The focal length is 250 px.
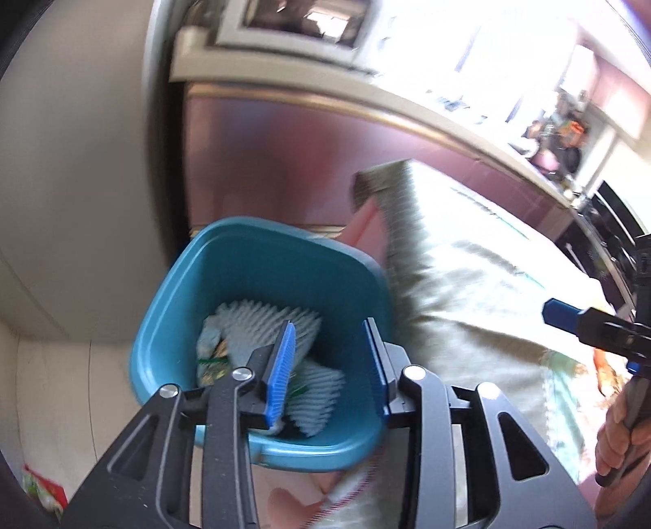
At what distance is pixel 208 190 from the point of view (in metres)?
0.433

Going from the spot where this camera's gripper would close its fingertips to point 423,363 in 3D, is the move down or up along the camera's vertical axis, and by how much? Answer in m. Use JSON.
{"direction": "down", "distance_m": 0.025}

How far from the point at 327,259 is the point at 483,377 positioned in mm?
166

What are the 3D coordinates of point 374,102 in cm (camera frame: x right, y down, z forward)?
(8.5, -29.3, 38.4)

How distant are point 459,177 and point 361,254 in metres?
0.553

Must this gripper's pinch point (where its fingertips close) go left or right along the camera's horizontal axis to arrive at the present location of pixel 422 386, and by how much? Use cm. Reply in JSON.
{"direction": "right", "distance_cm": 3.0}

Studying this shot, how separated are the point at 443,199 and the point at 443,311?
0.561ft

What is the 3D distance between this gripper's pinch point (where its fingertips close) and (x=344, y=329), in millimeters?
131

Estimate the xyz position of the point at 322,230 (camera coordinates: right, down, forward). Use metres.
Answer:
(-0.016, -0.082, 0.622)

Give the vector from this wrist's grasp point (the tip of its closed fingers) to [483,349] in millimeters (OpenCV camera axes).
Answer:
(105, 24, 8)

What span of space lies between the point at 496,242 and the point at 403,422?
27.2 cm

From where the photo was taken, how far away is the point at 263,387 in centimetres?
7.2

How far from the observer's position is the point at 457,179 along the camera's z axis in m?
0.612

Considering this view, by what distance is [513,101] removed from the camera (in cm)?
113.1

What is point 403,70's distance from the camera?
2.487 feet

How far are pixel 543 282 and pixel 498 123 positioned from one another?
4.585 ft

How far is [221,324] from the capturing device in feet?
0.836

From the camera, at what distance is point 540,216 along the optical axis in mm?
1031

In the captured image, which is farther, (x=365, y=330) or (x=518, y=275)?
(x=518, y=275)

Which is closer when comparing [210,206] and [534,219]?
[210,206]

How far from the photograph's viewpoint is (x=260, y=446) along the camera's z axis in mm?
107

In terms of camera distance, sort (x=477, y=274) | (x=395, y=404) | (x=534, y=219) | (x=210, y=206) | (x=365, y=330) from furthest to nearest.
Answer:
(x=534, y=219) → (x=210, y=206) → (x=477, y=274) → (x=365, y=330) → (x=395, y=404)

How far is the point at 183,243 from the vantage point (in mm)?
516

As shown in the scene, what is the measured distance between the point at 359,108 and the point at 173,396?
1.548ft

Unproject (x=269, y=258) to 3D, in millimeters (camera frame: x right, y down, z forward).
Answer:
(-56, -5, 236)

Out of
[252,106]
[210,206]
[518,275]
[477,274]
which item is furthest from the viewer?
[210,206]

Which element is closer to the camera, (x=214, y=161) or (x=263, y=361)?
(x=263, y=361)
